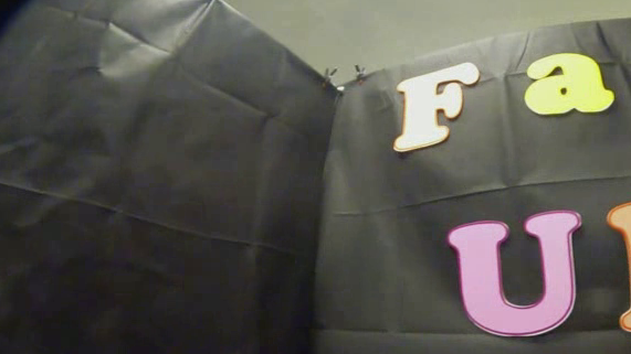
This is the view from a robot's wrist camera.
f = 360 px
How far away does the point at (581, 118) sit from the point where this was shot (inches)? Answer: 25.8 in
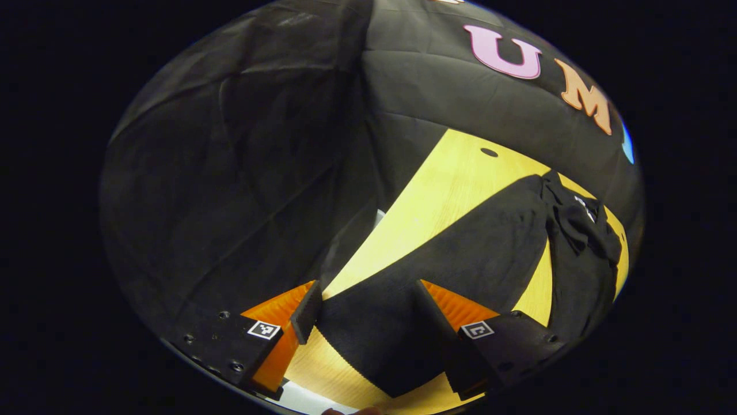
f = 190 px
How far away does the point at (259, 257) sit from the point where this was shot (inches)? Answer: 15.9 in
